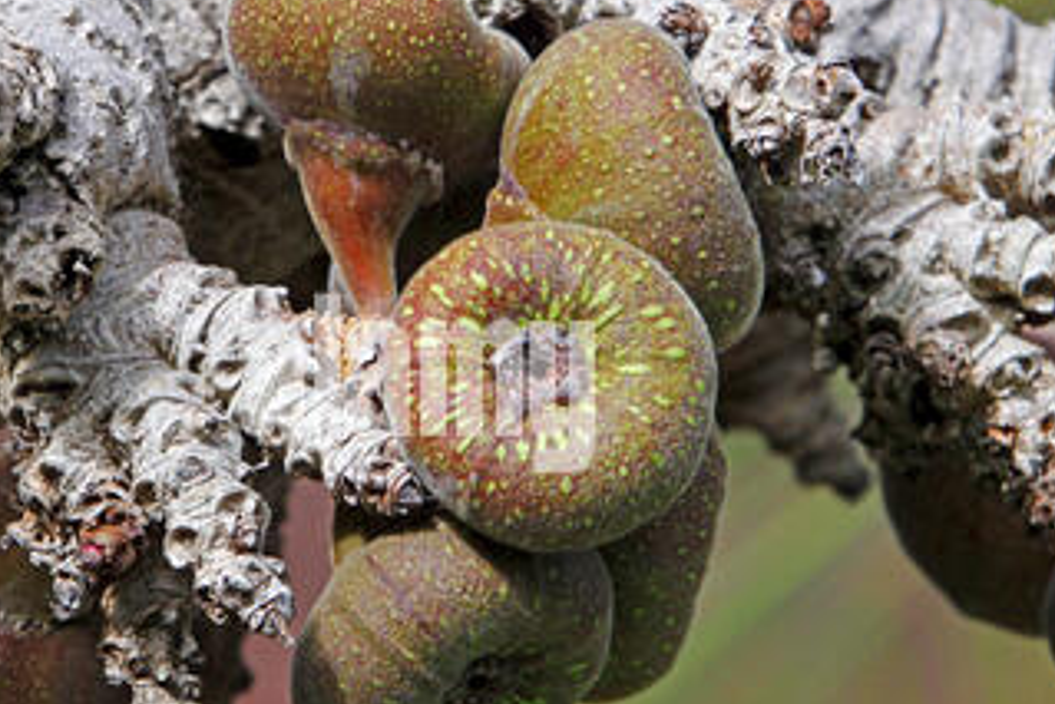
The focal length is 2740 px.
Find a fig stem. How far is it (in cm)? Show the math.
Location: (362, 203)
Endpoints: (332, 123), (388, 312)
Apparent span = √((388 - 332)² + (312 - 123)²) = 197 px
Actual span ≈ 2.6 cm
Depth = focal length · actual span / apparent span = 2740 · 2.6 / 197 = 36.2 cm
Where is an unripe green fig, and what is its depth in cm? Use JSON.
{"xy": [372, 94], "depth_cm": 35.0}
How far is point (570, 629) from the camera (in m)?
0.333
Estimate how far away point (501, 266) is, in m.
0.322
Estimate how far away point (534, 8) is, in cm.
37.7
